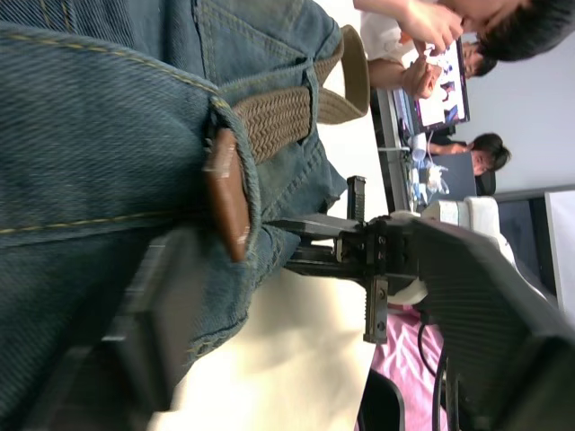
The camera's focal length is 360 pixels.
**Question:** So how far away from us is pixel <239, 226> in this picture?
a. 13.1cm
b. 7.8cm
c. 21.7cm
**Answer:** b

**Question:** Pixel <302, 81> or pixel <212, 132>, farther from camera?
a. pixel <302, 81>
b. pixel <212, 132>
**Answer:** a

**Question:** From where the camera is, is pixel <97, 260> the more distant one compared to pixel <353, 250>?
a. Yes
b. No
**Answer:** b

